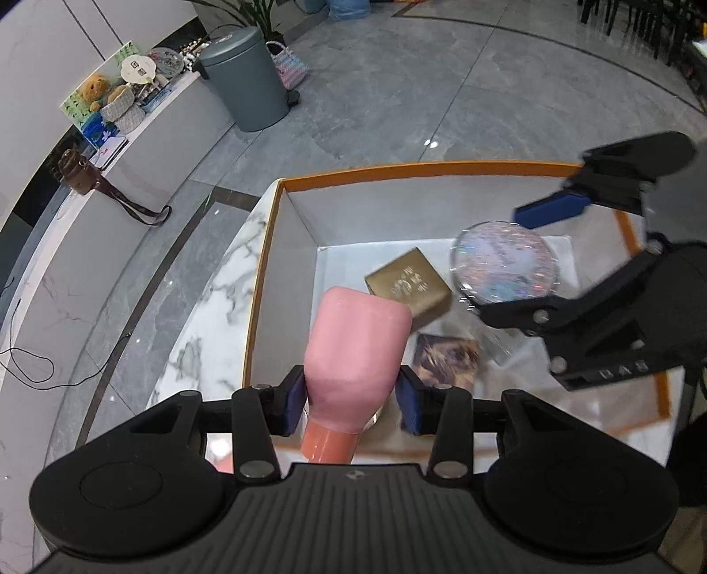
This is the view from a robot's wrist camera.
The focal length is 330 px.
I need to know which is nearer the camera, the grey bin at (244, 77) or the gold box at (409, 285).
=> It looks like the gold box is nearer.
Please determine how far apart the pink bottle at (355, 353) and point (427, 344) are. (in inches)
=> Straight line: 6.5 inches.
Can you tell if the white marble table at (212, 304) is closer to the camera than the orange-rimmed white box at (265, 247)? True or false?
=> false
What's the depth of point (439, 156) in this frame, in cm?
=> Close to 92.1 centimeters.
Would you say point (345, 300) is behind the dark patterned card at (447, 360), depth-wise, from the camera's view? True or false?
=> false
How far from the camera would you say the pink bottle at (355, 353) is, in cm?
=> It's about 13.0 centimeters away.
